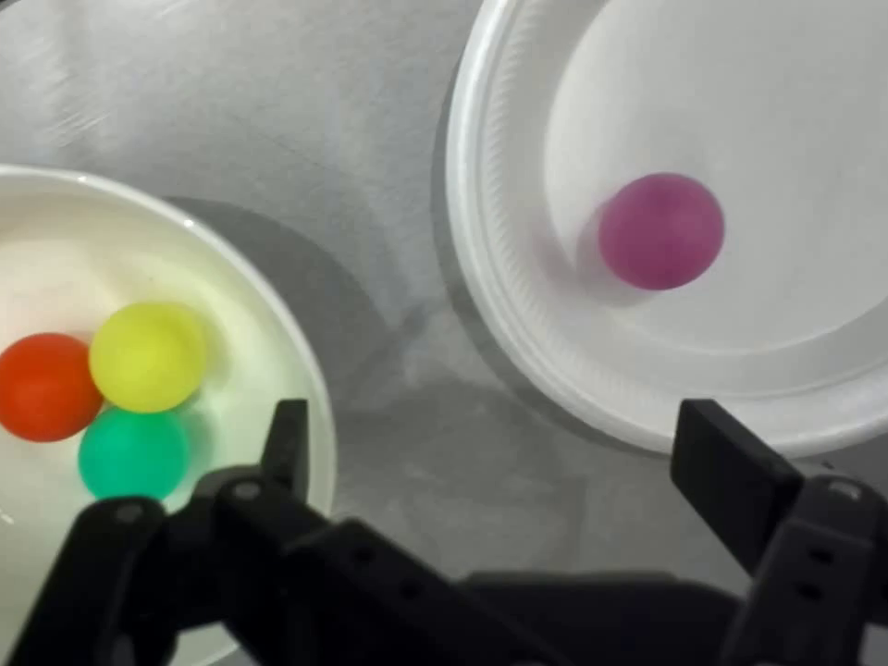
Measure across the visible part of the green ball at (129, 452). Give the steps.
True size ≈ 4.0 cm
Edges: (79, 452), (191, 454)
Size in the image = √((191 - 79)² + (454 - 452)²) = 112 px
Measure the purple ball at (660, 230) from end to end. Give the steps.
True size ≈ 4.0 cm
Edges: (660, 173), (660, 290)
Size in the image = 290 - 173 = 117 px
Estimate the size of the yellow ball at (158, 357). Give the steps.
True size ≈ 4.2 cm
Edges: (89, 357), (210, 357)
Size in the image = 210 - 89 = 121 px
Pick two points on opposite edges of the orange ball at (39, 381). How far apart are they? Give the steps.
True size ≈ 4.0 cm
Edges: (26, 336), (57, 440)
Size in the image = √((57 - 26)² + (440 - 336)²) = 109 px
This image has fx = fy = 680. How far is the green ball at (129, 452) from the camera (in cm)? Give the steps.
Depth = focal length × true size / size in the image = 680 × 4.0 / 112 = 24.3 cm
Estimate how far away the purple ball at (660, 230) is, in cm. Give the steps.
Depth = focal length × true size / size in the image = 680 × 4.0 / 117 = 23.2 cm
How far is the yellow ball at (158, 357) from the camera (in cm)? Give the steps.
Depth = focal length × true size / size in the image = 680 × 4.2 / 121 = 23.6 cm
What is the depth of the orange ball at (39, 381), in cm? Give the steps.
Depth = focal length × true size / size in the image = 680 × 4.0 / 109 = 25.0 cm
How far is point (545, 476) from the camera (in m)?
0.292
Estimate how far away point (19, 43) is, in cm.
23.8
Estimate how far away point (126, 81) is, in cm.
24.2
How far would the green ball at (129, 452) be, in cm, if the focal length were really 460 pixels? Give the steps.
Depth = focal length × true size / size in the image = 460 × 4.0 / 112 = 16.4 cm
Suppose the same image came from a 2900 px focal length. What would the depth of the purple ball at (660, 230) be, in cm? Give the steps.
Depth = focal length × true size / size in the image = 2900 × 4.0 / 117 = 99.1 cm
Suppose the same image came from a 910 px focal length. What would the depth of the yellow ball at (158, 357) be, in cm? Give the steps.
Depth = focal length × true size / size in the image = 910 × 4.2 / 121 = 31.6 cm
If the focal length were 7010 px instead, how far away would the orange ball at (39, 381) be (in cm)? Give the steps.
Depth = focal length × true size / size in the image = 7010 × 4.0 / 109 = 257.2 cm
